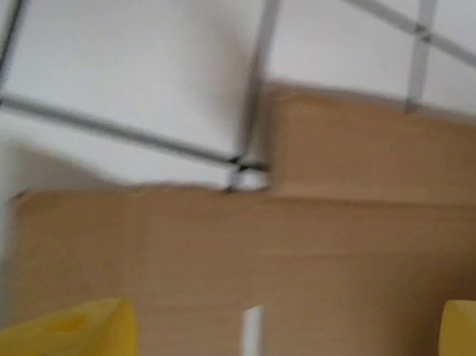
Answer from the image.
Question: Is the cardboard near [388, 264] less than 80mm away from the gripper tips or not? True or false?
Answer: false

